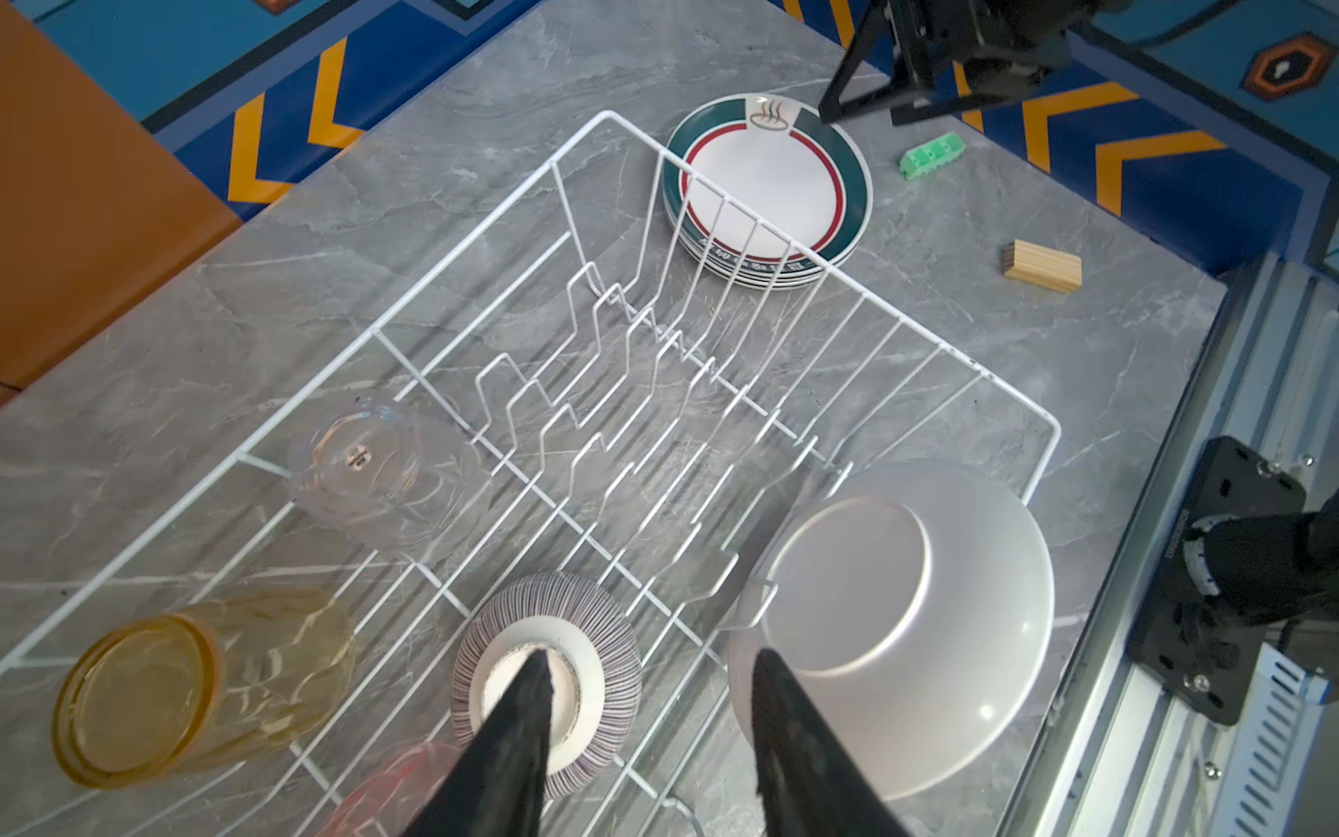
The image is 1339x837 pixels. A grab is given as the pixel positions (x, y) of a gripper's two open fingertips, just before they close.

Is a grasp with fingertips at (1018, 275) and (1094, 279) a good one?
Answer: No

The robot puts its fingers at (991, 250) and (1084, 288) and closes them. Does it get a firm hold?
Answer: Yes

